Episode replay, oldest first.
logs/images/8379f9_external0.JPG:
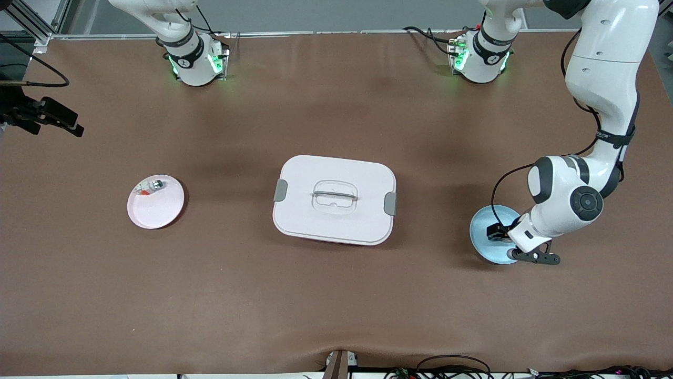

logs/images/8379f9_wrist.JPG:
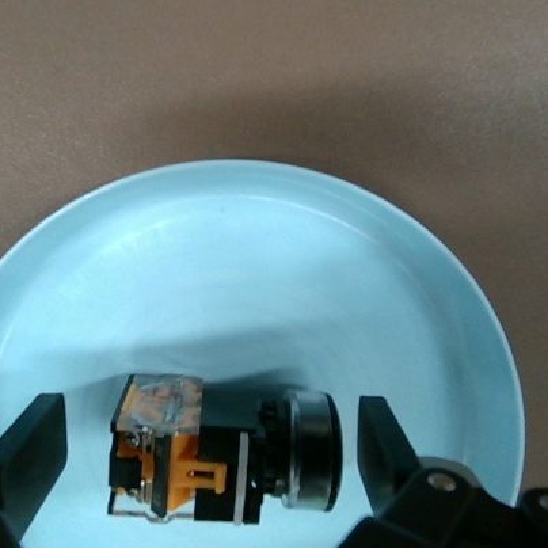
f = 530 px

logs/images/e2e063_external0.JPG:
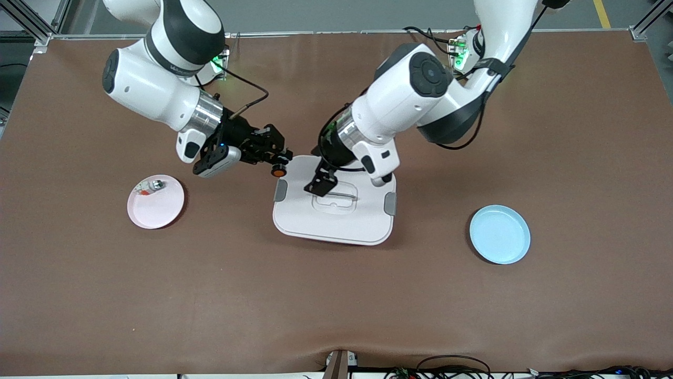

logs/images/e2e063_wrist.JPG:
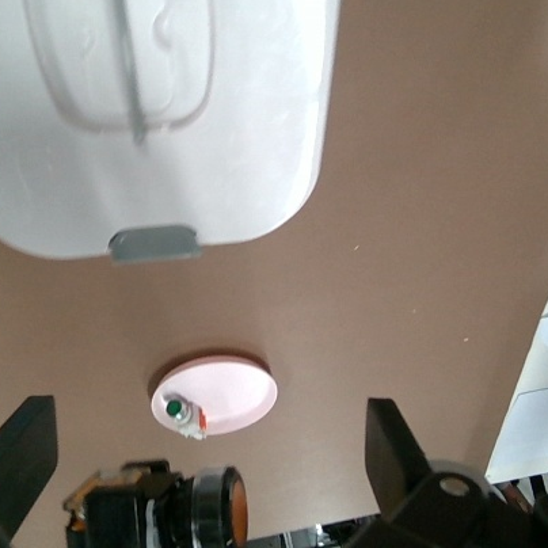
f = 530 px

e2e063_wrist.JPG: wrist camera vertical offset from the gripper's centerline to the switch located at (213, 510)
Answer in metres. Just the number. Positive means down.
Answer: 0.096
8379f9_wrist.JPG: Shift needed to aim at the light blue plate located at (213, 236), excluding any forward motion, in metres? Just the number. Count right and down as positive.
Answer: 0.001, -0.059
